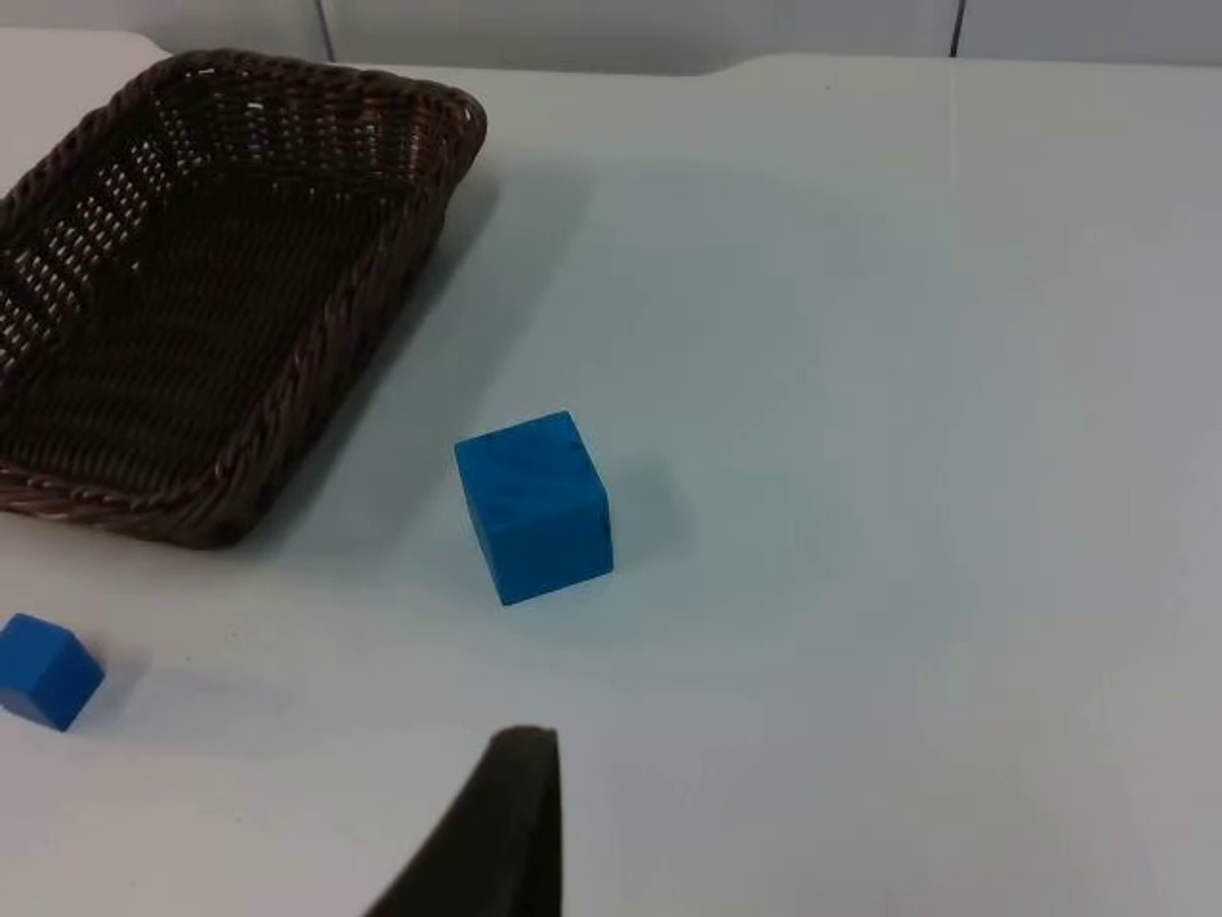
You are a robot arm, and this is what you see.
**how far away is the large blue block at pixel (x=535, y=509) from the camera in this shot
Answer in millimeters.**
About 440mm.

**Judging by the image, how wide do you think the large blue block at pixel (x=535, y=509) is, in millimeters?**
52mm or so.

